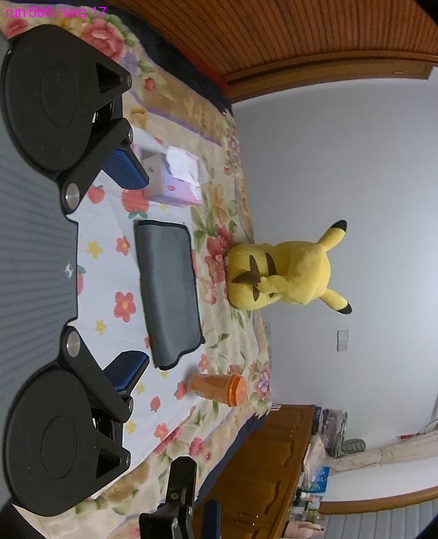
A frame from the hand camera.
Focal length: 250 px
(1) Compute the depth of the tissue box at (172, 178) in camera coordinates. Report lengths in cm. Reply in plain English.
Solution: It's about 49.0 cm away.
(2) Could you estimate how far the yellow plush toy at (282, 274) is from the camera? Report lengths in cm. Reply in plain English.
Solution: I'd estimate 80.3 cm.
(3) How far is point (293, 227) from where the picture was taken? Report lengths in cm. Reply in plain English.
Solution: Somewhere near 174.1 cm.
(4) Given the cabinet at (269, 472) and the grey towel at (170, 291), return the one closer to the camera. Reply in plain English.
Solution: That would be the grey towel.
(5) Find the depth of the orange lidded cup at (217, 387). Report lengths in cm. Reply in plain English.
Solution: I'd estimate 55.2 cm.
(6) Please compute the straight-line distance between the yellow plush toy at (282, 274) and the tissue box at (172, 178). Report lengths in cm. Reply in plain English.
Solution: Close to 49.5 cm.
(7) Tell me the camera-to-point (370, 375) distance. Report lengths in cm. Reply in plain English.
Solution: About 154.6 cm.
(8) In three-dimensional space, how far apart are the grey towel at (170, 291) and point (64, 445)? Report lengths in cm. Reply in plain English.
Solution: About 50.0 cm apart.
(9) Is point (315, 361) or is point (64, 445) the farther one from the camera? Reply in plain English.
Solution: Point (315, 361), by depth.
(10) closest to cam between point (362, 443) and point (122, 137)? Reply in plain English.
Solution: That would be point (122, 137).
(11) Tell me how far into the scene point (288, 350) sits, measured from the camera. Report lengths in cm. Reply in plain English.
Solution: Its depth is about 187.4 cm.
